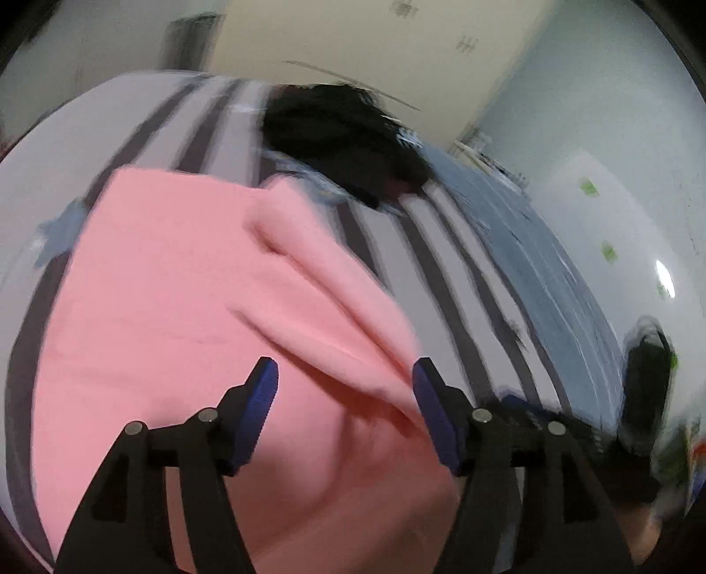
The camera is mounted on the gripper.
### Which sits in front relative to the camera, pixel (291, 63) or pixel (179, 411)?
The nearer to the camera, of pixel (291, 63) and pixel (179, 411), is pixel (179, 411).

### Estimate how far pixel (362, 343) lies from pixel (459, 93) in the physical scene. Use inches.
The estimated distance from pixel (362, 343) to pixel (459, 93) is 65.6 inches.

### Which is nearest the camera out of pixel (115, 336) and pixel (238, 172)?
From the camera's viewpoint, the closer of pixel (115, 336) and pixel (238, 172) is pixel (115, 336).

### Find the depth of pixel (282, 187). Use inches.
The z-distance from the camera to pixel (282, 187) is 9.7 inches.

### Judging from the image, how far is pixel (179, 411) from pixel (115, 336)? Use inches.
distance from pixel (179, 411) to pixel (115, 336) is roughly 2.6 inches

### Pixel (362, 343) and pixel (459, 93): which is further from the camera?
Looking at pixel (362, 343) and pixel (459, 93), the one further back is pixel (459, 93).

